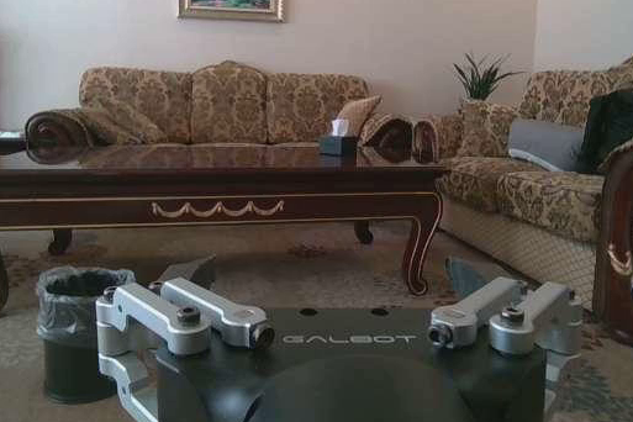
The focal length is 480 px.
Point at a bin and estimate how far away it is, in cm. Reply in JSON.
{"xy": [74, 325], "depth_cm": 113.6}
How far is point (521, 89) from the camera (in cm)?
403.2
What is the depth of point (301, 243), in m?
2.51
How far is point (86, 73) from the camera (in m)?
3.27
